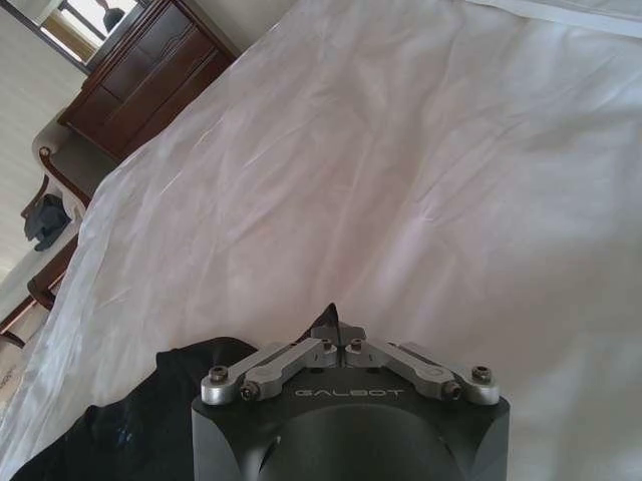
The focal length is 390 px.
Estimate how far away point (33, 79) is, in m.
2.844
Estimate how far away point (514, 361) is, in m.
0.238
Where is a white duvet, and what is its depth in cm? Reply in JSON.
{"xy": [419, 164], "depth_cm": 39.7}
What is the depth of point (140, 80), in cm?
256.3
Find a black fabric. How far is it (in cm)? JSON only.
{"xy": [45, 222], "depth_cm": 294.7}
